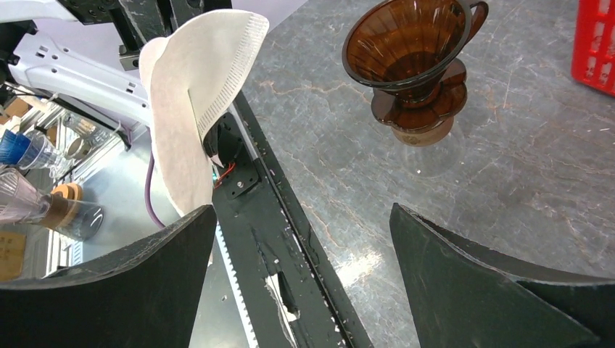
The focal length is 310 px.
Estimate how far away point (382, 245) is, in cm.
40.7
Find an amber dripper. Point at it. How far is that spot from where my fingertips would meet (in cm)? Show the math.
Where the fingertips would meet: pixel (301, 211), depth ≈ 14.9 cm
Amber dripper: pixel (406, 40), depth ≈ 30.1 cm
Forward = object depth - fingertip depth = 30.1 - 14.9 = 15.2 cm
Right of the fingertips ≈ 9.9 cm
Down from the fingertips ≈ -14.8 cm
Total distance = √(forward² + right² + down²) = √(15.2² + 9.9² + (-14.8)²) = 23.4 cm
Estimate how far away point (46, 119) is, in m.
1.056
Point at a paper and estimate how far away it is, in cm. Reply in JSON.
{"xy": [188, 61], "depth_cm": 12.4}
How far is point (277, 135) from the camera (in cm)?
56.9
